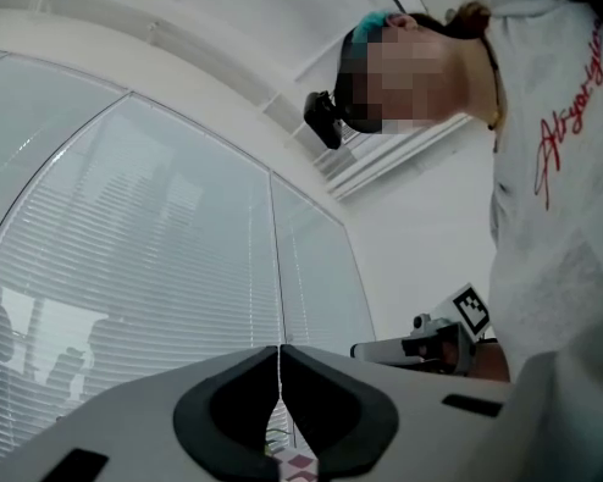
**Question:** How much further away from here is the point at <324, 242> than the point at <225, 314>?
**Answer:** The gap is 89.2 cm.

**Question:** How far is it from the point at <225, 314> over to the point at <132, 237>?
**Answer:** I get 42.3 cm.

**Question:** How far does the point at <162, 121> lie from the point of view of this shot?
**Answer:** It's roughly 77.7 cm from the lens.

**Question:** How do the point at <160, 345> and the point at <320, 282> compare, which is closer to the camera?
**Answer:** That would be the point at <160, 345>.

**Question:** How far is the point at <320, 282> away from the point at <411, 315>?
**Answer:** Close to 99.9 cm.

